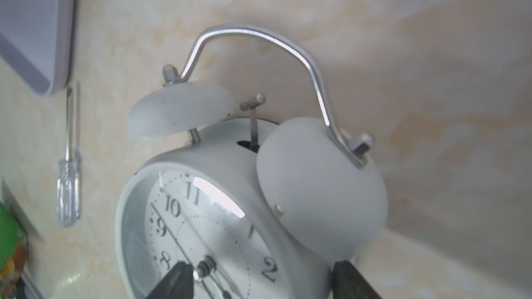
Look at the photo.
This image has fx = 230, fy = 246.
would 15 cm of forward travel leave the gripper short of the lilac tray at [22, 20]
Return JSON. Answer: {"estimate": true}
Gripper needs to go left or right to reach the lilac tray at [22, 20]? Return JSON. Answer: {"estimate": "left"}
